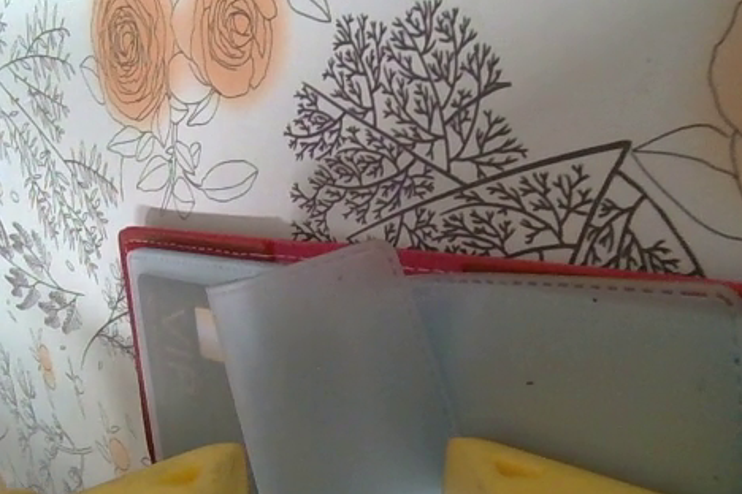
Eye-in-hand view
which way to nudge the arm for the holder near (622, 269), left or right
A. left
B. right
B
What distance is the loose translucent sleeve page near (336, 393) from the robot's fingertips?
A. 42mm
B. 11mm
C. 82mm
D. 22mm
B
